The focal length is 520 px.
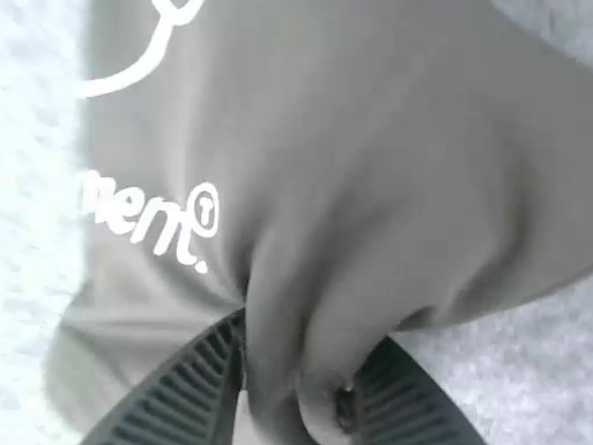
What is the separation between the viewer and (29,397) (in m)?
0.210

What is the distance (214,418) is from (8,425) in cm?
16.5

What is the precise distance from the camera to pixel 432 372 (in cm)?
17.1

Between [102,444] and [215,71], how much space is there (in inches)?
3.93

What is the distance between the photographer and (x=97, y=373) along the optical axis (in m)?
0.184

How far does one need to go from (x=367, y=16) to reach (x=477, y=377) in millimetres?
117

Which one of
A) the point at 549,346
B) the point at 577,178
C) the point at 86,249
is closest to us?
the point at 577,178

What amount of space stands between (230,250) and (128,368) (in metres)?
0.062

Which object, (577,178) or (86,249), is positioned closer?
(577,178)

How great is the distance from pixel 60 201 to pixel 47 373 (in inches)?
2.69

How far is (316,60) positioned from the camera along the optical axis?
13.8 centimetres

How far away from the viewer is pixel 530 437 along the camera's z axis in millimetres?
168

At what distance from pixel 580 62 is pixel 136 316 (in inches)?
6.00

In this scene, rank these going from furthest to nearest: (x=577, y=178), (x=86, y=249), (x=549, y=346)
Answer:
(x=86, y=249) > (x=549, y=346) > (x=577, y=178)

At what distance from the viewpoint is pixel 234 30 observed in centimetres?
14.5

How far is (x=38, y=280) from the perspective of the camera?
19.7 centimetres

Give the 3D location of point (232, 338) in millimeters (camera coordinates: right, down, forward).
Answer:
(-15, 27, 122)

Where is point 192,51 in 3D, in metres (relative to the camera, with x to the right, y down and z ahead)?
(-0.029, -0.048, 0.151)

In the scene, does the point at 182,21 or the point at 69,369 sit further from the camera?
the point at 69,369

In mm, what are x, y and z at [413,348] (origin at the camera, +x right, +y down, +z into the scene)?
(39, 42, 171)

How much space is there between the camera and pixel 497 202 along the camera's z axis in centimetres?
13.3

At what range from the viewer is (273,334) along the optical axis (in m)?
0.132

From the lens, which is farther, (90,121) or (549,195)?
(90,121)
